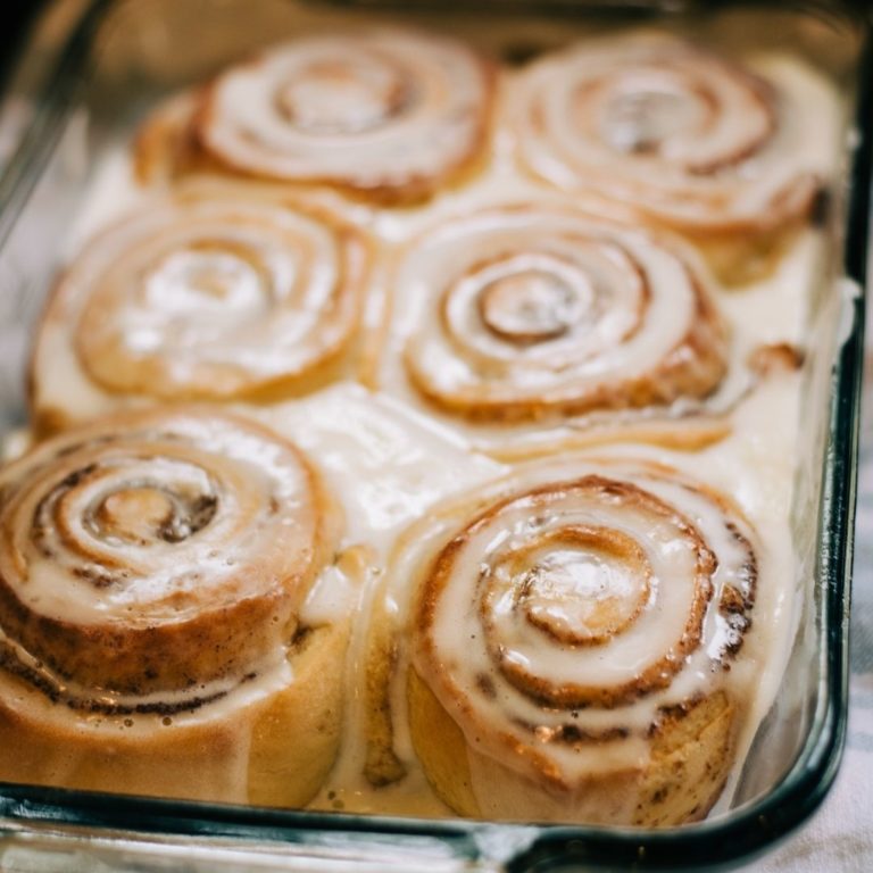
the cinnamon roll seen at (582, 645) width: 3.3 inches.
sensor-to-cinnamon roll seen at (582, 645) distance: 16.5 inches.
